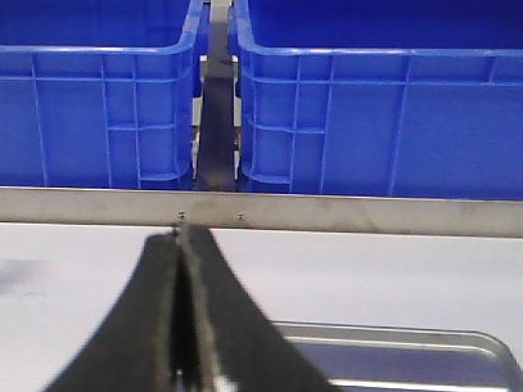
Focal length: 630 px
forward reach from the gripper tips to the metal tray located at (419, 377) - 22.4 cm
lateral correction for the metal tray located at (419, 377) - right
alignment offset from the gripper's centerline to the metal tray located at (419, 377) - 15.5 cm right, then 23.4 cm down
